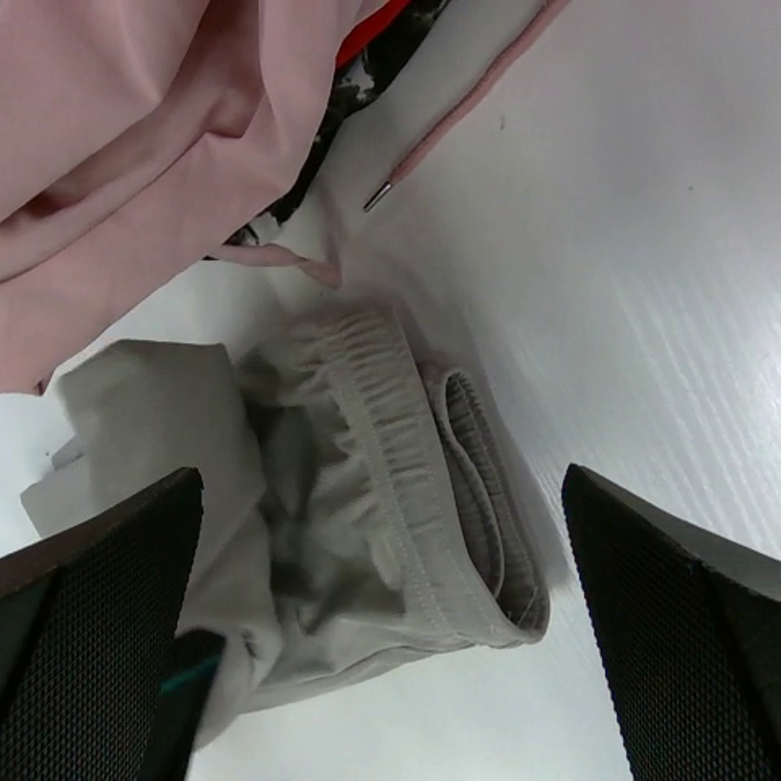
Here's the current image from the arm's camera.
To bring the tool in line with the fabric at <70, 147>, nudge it left.
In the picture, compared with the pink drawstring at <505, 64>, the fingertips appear lower.
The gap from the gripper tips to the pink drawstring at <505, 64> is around 172 mm.
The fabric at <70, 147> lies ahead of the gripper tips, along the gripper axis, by 64 mm.
